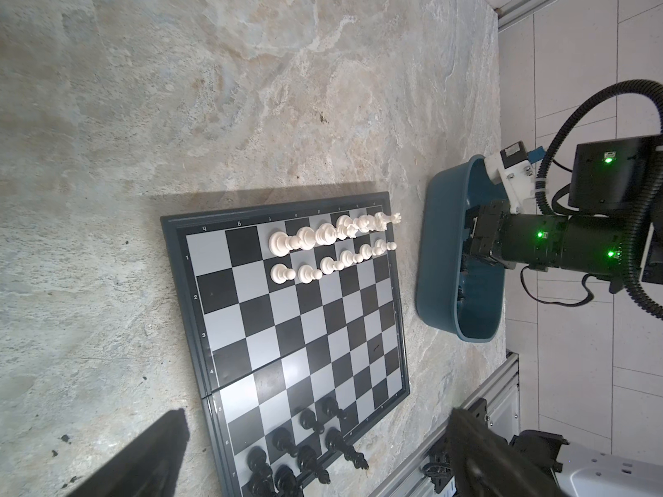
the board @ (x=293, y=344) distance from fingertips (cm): 16.3
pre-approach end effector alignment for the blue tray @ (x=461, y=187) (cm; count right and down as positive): +19.8, -0.8
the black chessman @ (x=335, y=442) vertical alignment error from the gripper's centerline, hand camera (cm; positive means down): +18.6
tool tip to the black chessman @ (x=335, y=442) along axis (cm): 11.3
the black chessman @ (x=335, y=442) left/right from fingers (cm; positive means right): +2.0
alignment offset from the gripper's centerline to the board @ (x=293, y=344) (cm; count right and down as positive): -1.9, +8.8
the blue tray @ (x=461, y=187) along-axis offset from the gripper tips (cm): 31.0
